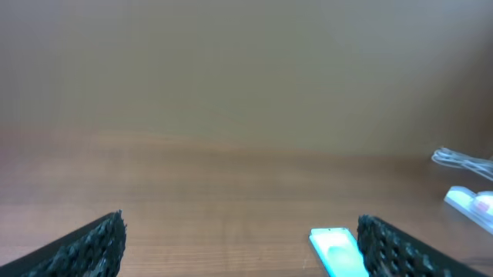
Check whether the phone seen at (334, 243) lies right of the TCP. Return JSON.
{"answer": true}

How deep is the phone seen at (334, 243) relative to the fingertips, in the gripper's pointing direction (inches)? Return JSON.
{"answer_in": 7.6}

